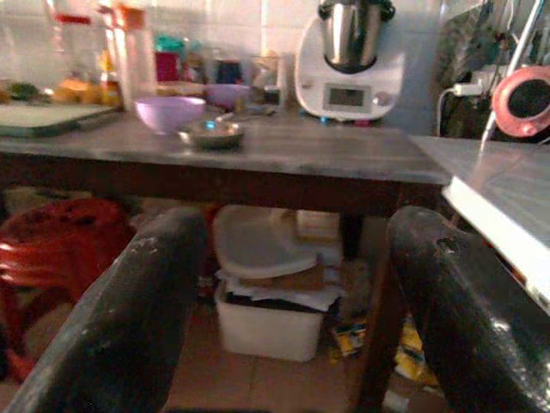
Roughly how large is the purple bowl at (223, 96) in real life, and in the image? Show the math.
Real span ≈ 11.6 cm
Endpoints: (207, 95), (247, 98)
Span in the image = sqrt((247 - 207)^2 + (98 - 95)^2) = 40 px
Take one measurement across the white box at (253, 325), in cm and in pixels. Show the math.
Real span ≈ 29.9 cm
Endpoints: (218, 314), (316, 346)
Span in the image = sqrt((316 - 218)^2 + (346 - 314)^2) = 103 px
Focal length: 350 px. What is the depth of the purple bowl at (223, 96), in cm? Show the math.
Distance from the camera = focal length * real span / span in the image = 350 * 11.6 / 40 = 101.5 cm
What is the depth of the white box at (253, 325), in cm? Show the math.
Distance from the camera = focal length * real span / span in the image = 350 * 29.9 / 103 = 101.6 cm
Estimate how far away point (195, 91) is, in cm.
94.2
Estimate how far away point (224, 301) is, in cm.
96.7
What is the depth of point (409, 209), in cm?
9.8
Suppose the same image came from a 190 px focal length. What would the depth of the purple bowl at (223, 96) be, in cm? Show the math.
Distance from the camera = focal length * real span / span in the image = 190 * 11.6 / 40 = 55.1 cm
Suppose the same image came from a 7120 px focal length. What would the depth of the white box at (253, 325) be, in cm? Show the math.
Distance from the camera = focal length * real span / span in the image = 7120 * 29.9 / 103 = 2066.9 cm
